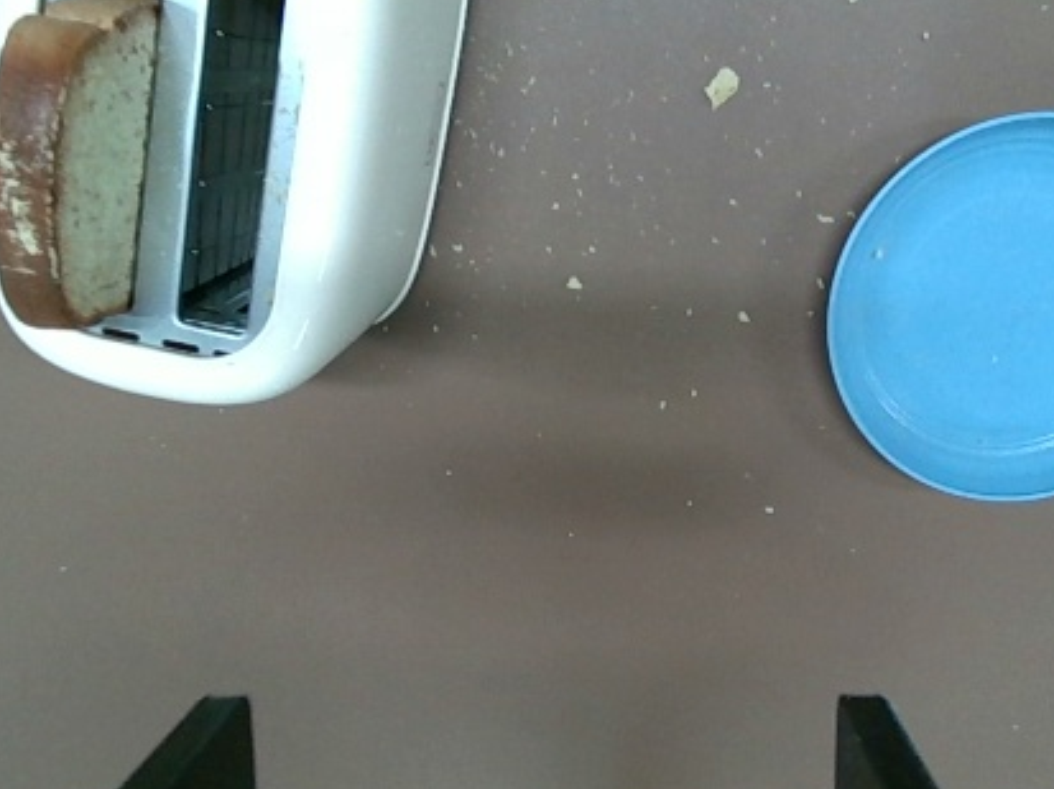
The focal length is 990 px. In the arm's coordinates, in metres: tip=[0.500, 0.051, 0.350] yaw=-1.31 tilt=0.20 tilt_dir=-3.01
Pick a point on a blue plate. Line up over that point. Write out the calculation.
Blue plate: pixel (1029, 282)
Spot straight below the gripper: (609, 265)
Error right in the picture ≈ 0.215 m
Error up in the picture ≈ -0.011 m
Picture right, in the arm's axes = (cos(yaw), sin(yaw)) = (cos(-1.31), sin(-1.31)) = (0.258, -0.966)
Picture up, in the arm's axes = (-sin(yaw), cos(yaw)) = (0.966, 0.258)
Move = error right · picture right + error up · picture up = 0.215 · (0.258, -0.966) + (-0.011) · (0.966, 0.258) = (0.045, -0.211) m
Goal = tip + move = (0.500, 0.051) + (0.045, -0.211) = (0.545, -0.160) m
Distance to move = √(0.045² + (-0.211)²) = 0.216 m
Lined up before the move (within 0.02 m)? 0.216 ≥ 0.02, so no
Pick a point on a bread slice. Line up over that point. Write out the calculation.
Bread slice: pixel (72, 95)
Spot straight below the gripper: (609, 265)
Error right in the picture ≈ -0.146 m
Error up in the picture ≈ 0.097 m
Picture right, in the arm's axes = (cos(yaw), sin(yaw)) = (cos(-1.31), sin(-1.31)) = (0.258, -0.966)
Picture up, in the arm's axes = (-sin(yaw), cos(yaw)) = (0.966, 0.258)
Move = error right · picture right + error up · picture up = -0.146 · (0.258, -0.966) + 0.097 · (0.966, 0.258) = (0.056, 0.166) m
Goal = tip + move = (0.500, 0.051) + (0.056, 0.166) = (0.556, 0.217) m
Distance to move = √(0.056² + 0.166²) = 0.175 m
Lined up before the move (within 0.02 m)? 0.175 ≥ 0.02, so no
